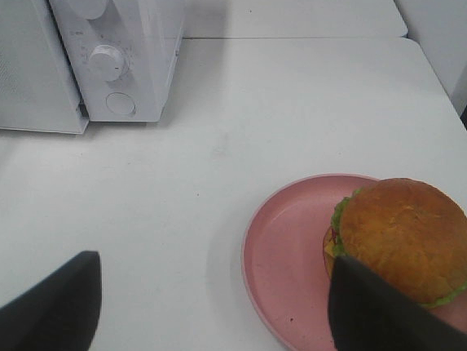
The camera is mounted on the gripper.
Compare the pink plate seen at (x=287, y=282) and the burger seen at (x=399, y=225): which is nearer the fingertips?
closer: the burger

Operator question: is the round button seen at (x=120, y=103) on the right of the gripper?
no

tcp to the round button seen at (x=120, y=103) along the approach axis, how far
Give it in centimeters.
40.1cm along the approach axis.

